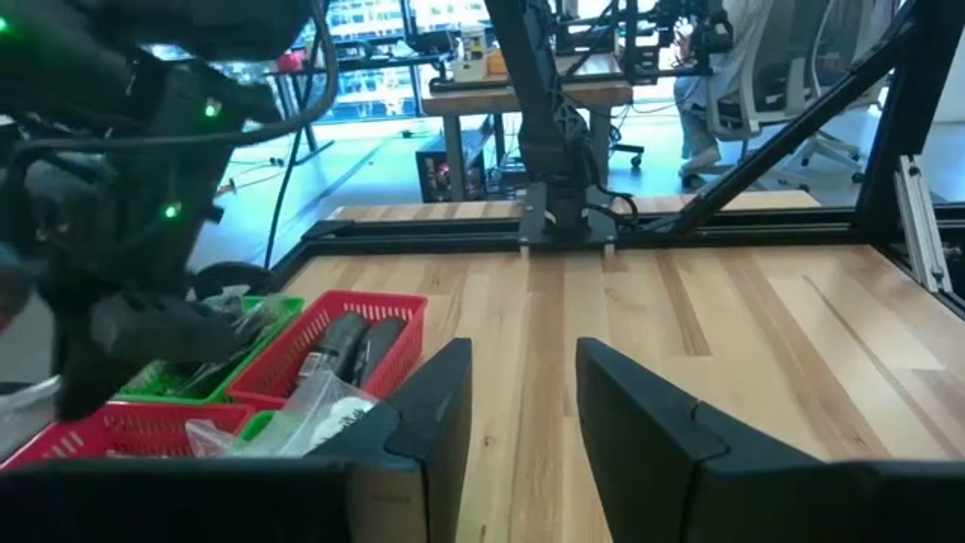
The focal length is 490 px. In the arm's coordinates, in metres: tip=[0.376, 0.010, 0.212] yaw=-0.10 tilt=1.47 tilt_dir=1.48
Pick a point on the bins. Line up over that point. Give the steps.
Bins: at (395, 356)
Where the gripper would land: below the picture
Gap right in the picture ≈ -0.102 m
Gap up in the picture ≈ 0.243 m
Picture right, in the arm's axes = (cos(yaw), sin(yaw)) = (cos(-0.10), sin(-0.10)) = (0.995, -0.100)
Picture up, in the arm's axes = (-sin(yaw), cos(yaw)) = (0.100, 0.995)
Move = gap right * picture right + gap up * picture up = -0.102 * (0.995, -0.100) + 0.243 * (0.100, 0.995) = (-0.077, 0.252) m
New position = tip + move = (0.376, 0.010) + (-0.077, 0.252) = (0.299, 0.262) m
Length of the move = sqrt((-0.077)^2 + 0.252^2) = 0.264 m
Lined up before the move (within 0.02 m)? 0.264 >= 0.02, so no
